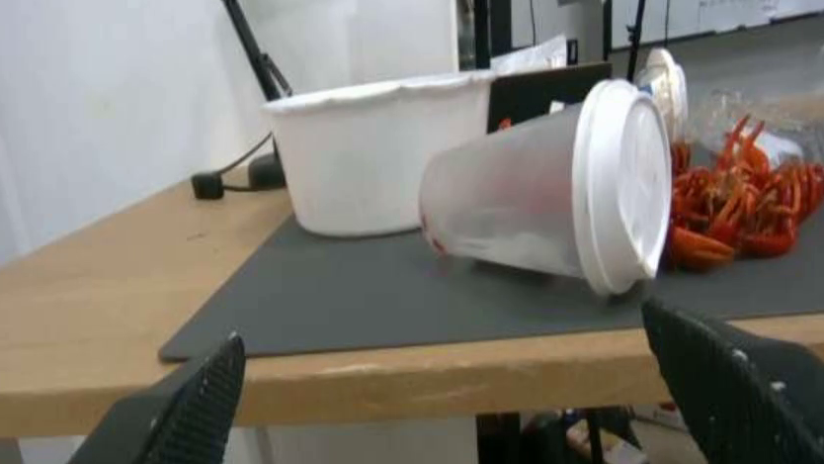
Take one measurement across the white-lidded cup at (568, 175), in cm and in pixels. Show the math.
Physical size ≈ 13.4 cm
Edge pixels: (456, 146), (670, 203)
Size in the image = √((670 − 456)² + (203 − 146)²) = 221 px
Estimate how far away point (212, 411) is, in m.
0.100
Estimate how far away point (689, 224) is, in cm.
28.8
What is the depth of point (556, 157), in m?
0.250
